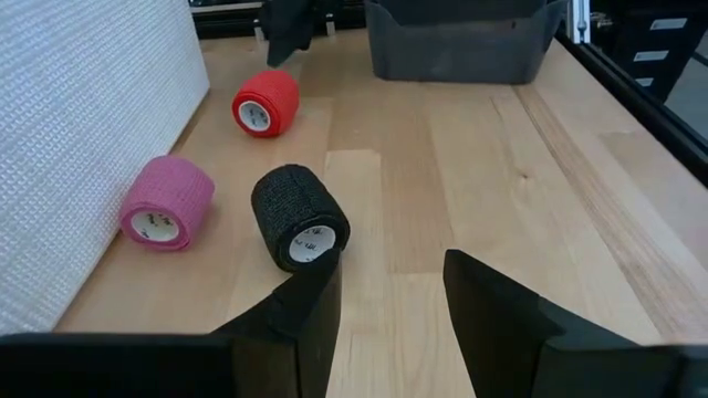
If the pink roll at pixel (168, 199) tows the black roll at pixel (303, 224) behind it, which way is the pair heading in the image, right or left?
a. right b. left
b
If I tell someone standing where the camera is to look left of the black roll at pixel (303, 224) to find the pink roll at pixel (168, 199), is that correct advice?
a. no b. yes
b
